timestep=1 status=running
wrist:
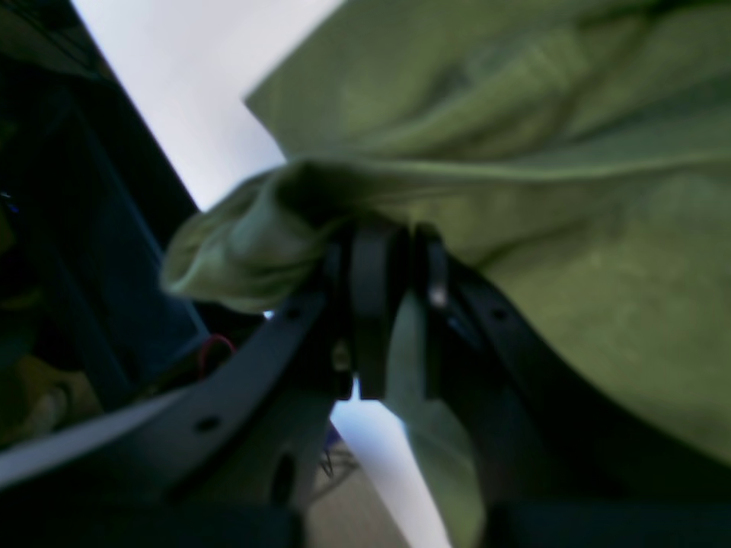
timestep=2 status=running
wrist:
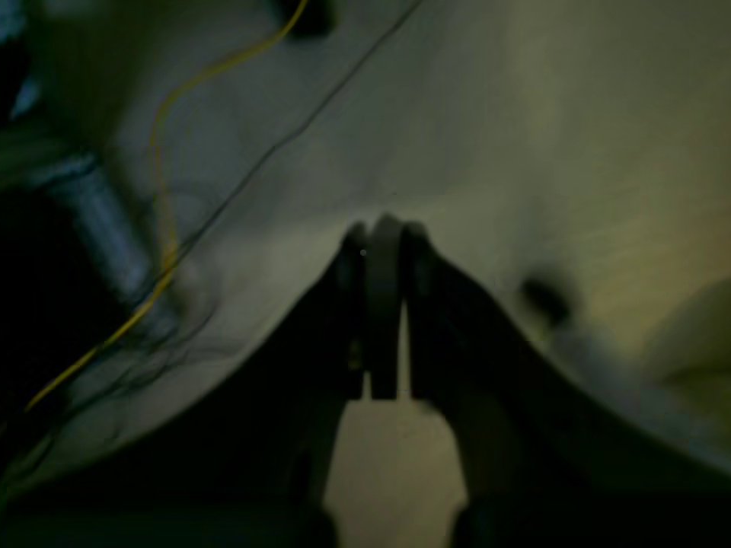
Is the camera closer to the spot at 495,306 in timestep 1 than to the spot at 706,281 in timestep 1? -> yes
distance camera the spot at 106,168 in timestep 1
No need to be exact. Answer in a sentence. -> Its depth is about 24 inches.
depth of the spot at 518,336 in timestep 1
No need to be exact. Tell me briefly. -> Looks like 3 inches.
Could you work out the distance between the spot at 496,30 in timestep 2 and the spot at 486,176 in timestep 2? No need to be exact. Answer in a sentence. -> My estimate is 3 inches.
